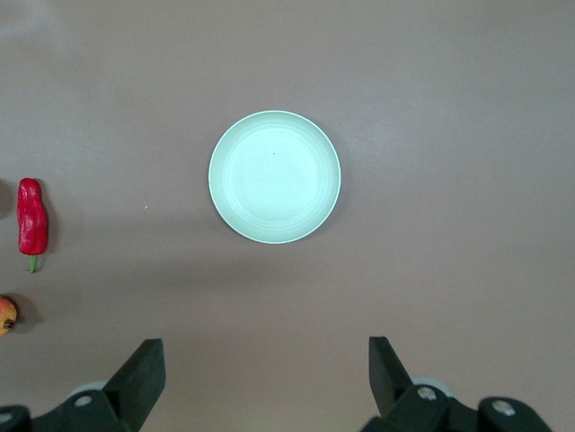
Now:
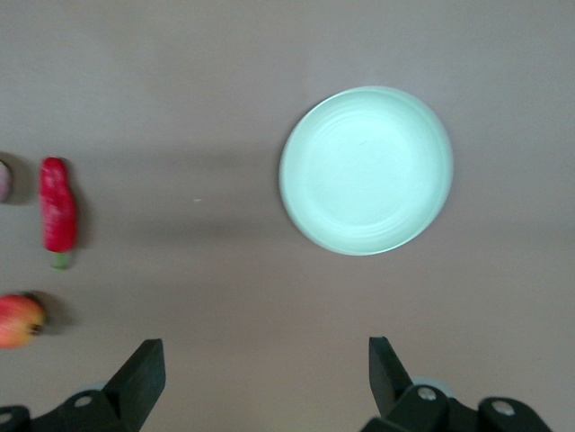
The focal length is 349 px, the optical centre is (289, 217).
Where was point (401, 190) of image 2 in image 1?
[307, 189]
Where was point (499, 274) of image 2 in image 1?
[398, 256]
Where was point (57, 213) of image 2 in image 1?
[31, 223]
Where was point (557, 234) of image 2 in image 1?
[439, 219]
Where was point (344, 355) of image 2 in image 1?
[277, 336]
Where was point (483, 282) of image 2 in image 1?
[386, 263]
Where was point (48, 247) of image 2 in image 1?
[23, 252]
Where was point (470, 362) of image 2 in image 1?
[386, 336]
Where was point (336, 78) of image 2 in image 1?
[249, 106]
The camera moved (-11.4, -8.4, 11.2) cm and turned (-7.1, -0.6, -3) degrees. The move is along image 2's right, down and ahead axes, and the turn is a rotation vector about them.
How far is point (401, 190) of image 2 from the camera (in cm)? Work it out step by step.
In image 1: (307, 189)
Lens distortion: small
Corrected for the turn = (307, 189) rotated by (7.1, 0.6, 3) degrees = (314, 146)
Parallax in x = 314 - 401 = -87 px
Pixels from centre = 314 - 289 = 25 px
Depth = (focal length · move right - pixels from centre · move ahead) / parallax = (349 · (-11.4) - 25 · 11.2) / (-87) = (-3978.6 - 280) / (-87) = -4258.6 / (-87) = 48.9 cm
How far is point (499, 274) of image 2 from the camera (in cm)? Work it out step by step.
In image 1: (398, 256)
Lens distortion: small
Corrected for the turn = (398, 256) rotated by (7.1, 0.6, 3) degrees = (400, 218)
Parallax in x = 400 - 499 = -99 px
Pixels from centre = 400 - 289 = 111 px
Depth = (focal length · move right - pixels from centre · move ahead) / parallax = (349 · (-11.4) - 111 · 11.2) / (-99) = (-3978.6 - 1243.2) / (-99) = -5221.8 / (-99) = 52.7 cm
